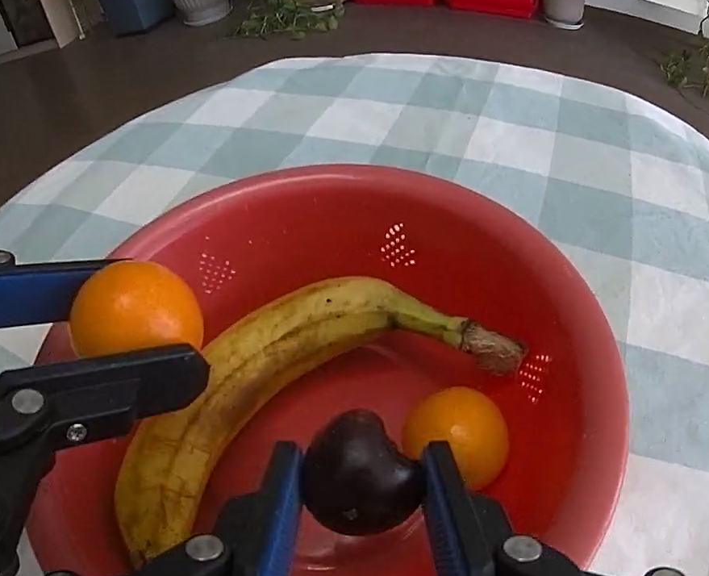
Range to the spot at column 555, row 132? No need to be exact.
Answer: around 30 centimetres
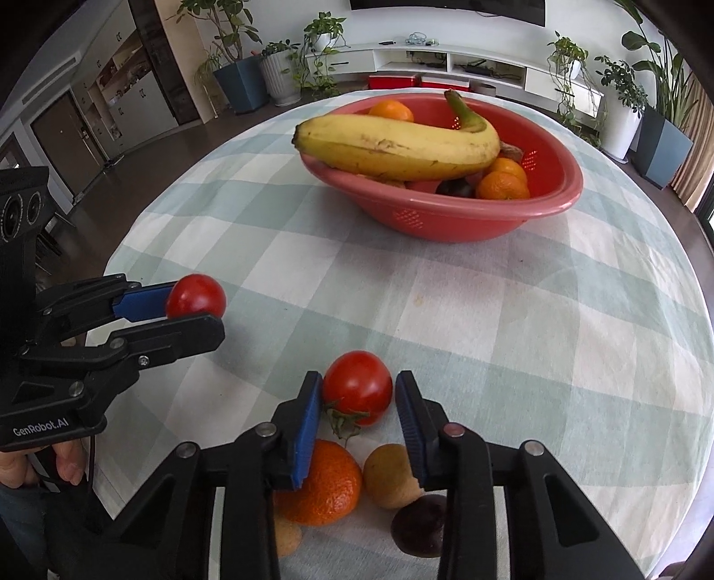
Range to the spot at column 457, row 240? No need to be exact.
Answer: around 15 centimetres
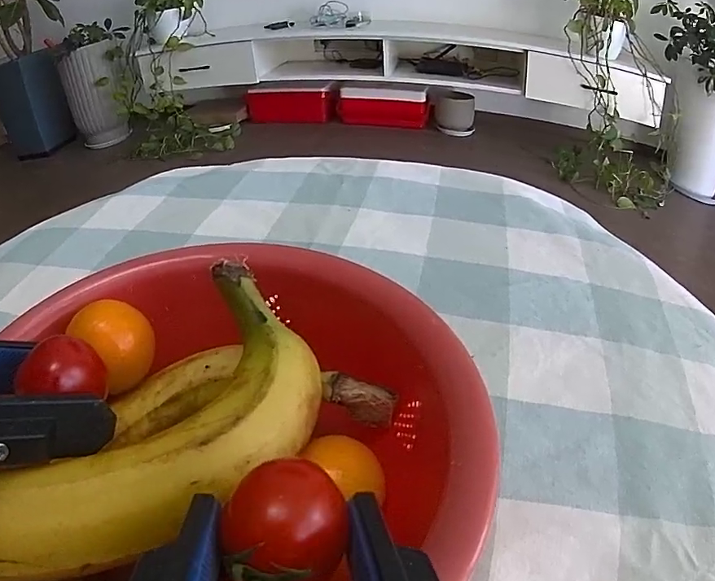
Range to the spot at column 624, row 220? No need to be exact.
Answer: around 140 centimetres
